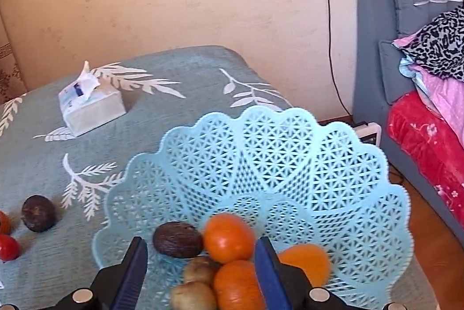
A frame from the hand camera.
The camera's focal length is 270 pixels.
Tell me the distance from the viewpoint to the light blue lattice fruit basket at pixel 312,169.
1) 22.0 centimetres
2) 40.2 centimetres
1
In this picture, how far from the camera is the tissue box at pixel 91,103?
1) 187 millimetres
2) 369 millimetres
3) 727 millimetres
2
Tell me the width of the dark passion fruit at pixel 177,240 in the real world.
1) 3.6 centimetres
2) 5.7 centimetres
1
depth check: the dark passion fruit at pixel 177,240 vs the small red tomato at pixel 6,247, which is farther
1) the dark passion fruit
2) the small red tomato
2
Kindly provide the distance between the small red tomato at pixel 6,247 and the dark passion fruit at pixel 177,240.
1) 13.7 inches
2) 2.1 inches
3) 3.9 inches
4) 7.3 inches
4
